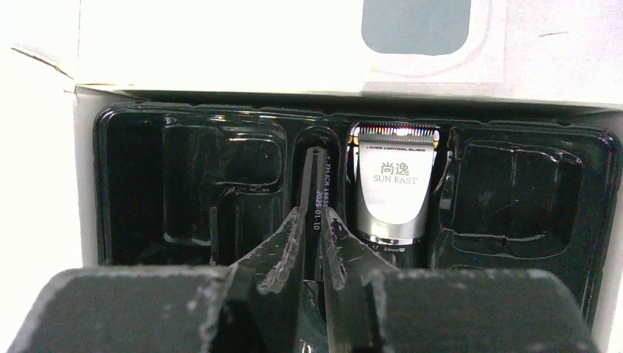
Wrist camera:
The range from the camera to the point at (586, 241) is fourteen centimetres.
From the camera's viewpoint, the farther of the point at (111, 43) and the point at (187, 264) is the point at (187, 264).
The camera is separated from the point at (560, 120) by fifteen centimetres.
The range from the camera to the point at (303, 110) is fifteen centimetres.
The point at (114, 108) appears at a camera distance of seventeen centimetres.
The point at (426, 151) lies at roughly sixteen centimetres from the camera.
